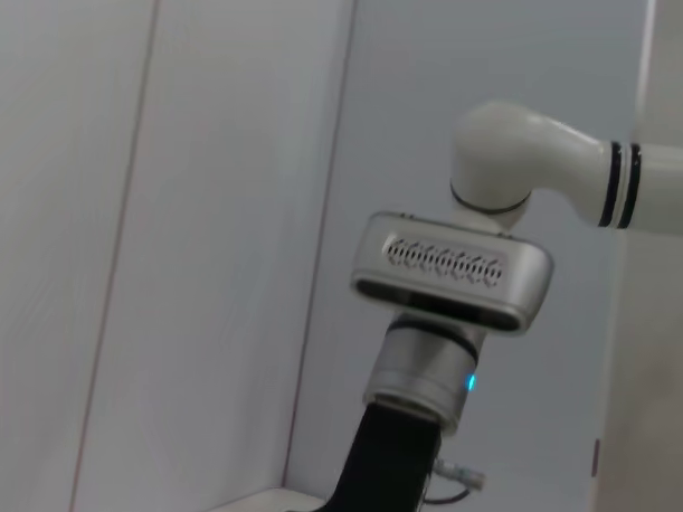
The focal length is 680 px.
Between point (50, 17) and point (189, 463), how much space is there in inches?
18.27

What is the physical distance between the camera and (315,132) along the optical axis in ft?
3.119

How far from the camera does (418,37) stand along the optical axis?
3.110ft

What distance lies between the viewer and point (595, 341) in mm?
835

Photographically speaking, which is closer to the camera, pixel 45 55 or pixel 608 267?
pixel 45 55

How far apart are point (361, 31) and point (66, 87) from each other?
1.730 ft

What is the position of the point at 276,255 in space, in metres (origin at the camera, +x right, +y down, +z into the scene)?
(-0.085, -0.001, 0.893)

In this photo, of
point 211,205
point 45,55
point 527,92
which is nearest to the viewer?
point 45,55

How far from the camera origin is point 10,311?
1.689ft

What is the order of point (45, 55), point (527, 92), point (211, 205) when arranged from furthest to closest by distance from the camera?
point (527, 92), point (211, 205), point (45, 55)

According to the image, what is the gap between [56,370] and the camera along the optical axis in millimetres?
559

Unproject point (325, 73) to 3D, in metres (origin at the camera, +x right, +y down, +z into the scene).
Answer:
(-0.022, -0.256, 0.954)

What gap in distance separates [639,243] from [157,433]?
133.7cm

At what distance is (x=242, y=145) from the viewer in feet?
2.612

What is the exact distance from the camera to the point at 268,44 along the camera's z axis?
0.821m

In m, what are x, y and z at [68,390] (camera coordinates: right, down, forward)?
(-0.228, 0.113, 0.573)

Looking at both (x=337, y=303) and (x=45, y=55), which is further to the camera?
(x=337, y=303)

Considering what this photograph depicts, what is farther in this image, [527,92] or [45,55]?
[527,92]

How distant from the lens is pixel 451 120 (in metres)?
0.929

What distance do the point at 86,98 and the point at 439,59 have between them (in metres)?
0.516

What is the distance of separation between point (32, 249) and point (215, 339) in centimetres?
27.6

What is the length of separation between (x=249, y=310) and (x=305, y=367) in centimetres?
16.9

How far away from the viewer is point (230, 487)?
823 mm
